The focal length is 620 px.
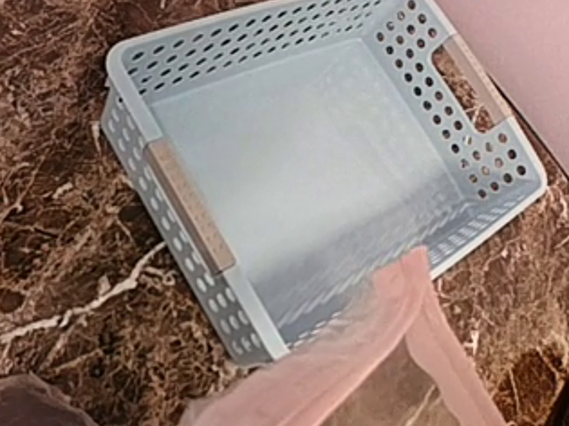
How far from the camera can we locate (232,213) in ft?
1.394

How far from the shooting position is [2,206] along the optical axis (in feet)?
1.169

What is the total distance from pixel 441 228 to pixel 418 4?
186 millimetres

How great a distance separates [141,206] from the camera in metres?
0.399

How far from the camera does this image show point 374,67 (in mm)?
547

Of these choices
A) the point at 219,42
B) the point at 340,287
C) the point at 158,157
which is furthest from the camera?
the point at 340,287

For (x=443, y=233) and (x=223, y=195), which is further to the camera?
(x=443, y=233)

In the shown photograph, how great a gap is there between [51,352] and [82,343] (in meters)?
0.020

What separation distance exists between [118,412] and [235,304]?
9.7 cm

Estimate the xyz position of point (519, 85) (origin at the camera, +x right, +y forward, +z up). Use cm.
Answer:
(28.1, 69.5, 15.1)

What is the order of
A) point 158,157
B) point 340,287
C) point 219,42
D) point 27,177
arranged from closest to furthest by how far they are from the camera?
1. point 158,157
2. point 27,177
3. point 219,42
4. point 340,287

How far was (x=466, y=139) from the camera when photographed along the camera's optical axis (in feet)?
1.698

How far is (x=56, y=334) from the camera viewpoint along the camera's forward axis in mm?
343

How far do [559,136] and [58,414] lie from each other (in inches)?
24.83

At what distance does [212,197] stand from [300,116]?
111 mm

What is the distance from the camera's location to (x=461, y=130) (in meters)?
0.515

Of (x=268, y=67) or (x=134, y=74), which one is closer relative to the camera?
(x=134, y=74)

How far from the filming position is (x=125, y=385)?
0.352 metres

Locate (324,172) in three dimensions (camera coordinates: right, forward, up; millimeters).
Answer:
(31, 476, 31)

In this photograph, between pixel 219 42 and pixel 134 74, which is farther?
pixel 219 42

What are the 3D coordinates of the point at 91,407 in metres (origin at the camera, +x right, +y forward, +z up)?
(-0.111, 0.337, -0.114)

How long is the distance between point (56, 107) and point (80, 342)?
0.162m

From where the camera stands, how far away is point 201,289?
370mm
